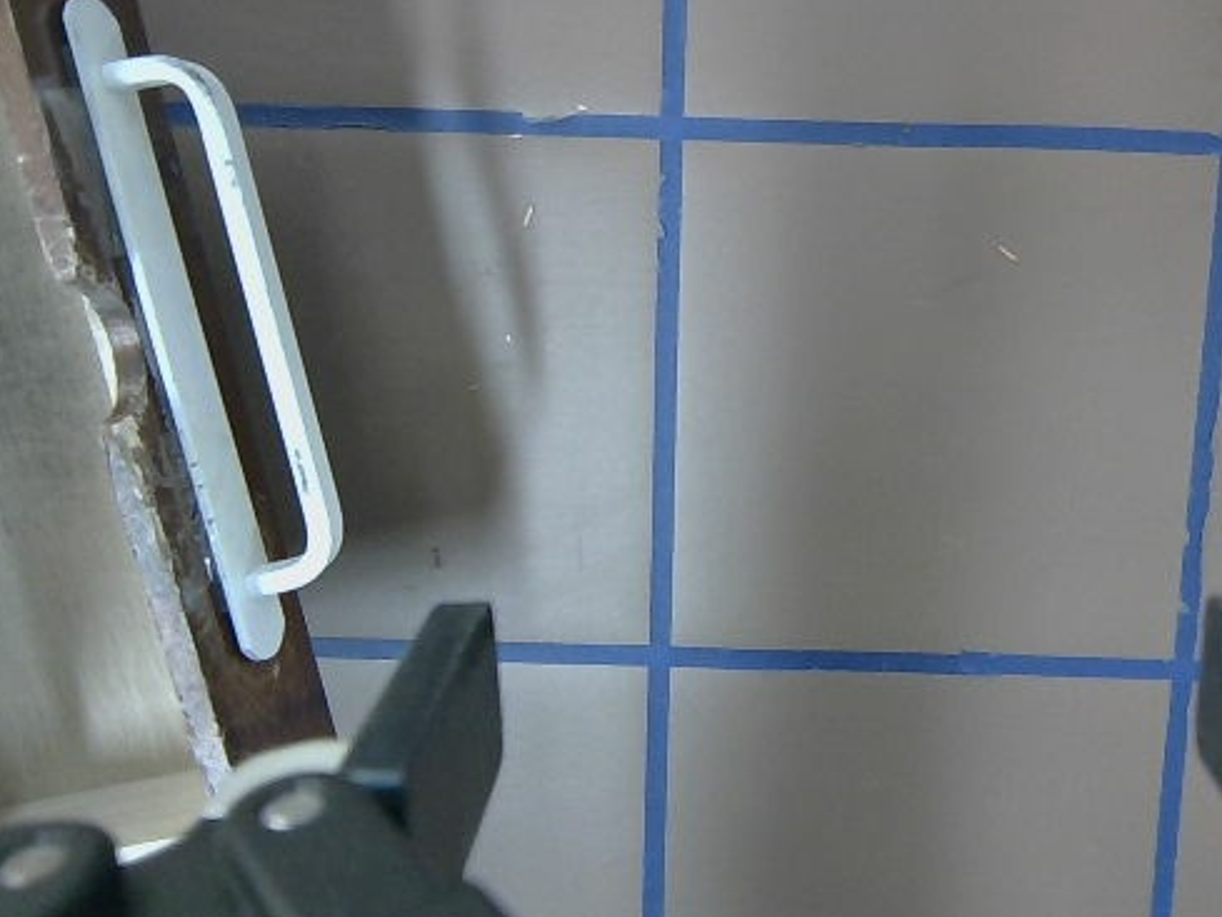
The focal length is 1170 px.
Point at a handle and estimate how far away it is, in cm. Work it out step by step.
Location: (111, 76)
Opposite edges: (146, 55), (291, 588)
Span in the image = sqrt((291 - 146)^2 + (588 - 55)^2) = 552 px
True span ≈ 16.6 cm
Distance = focal length * true span / span in the image = 1170 * 16.6 / 552 = 35.2 cm
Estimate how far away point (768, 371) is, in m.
0.51
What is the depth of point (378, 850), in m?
0.10
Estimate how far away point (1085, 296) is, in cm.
50.0
